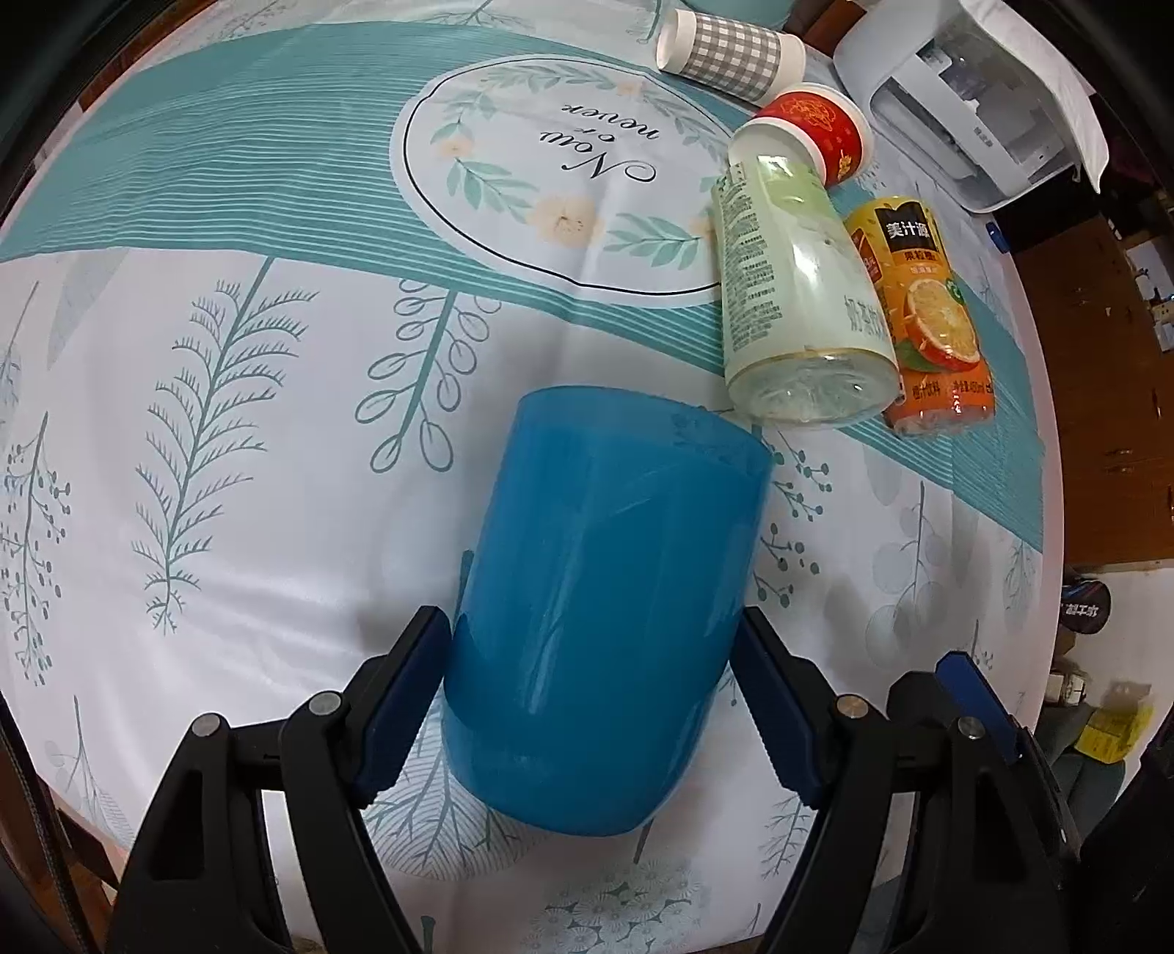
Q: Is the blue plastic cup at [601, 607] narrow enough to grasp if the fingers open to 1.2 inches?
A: No.
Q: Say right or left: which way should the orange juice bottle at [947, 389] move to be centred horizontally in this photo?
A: Left.
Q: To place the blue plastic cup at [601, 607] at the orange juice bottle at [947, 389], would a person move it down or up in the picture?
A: Up.
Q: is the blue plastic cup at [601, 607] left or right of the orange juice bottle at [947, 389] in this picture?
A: Left.
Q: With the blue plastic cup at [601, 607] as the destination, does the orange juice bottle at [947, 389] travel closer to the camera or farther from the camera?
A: Closer.
